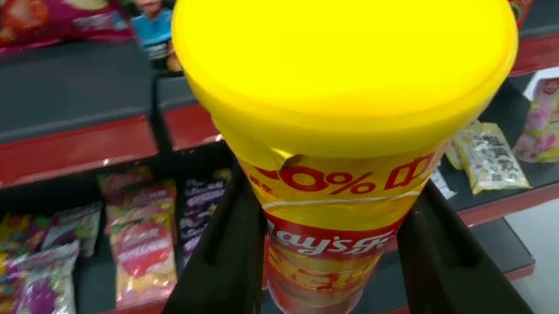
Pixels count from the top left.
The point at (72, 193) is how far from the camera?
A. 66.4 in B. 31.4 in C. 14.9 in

B

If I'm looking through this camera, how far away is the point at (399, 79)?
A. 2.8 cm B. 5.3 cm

B

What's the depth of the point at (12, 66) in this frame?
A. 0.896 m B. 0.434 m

B

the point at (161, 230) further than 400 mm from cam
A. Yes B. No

A

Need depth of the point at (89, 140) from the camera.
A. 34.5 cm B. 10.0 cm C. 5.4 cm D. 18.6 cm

A

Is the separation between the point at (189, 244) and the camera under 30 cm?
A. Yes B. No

B

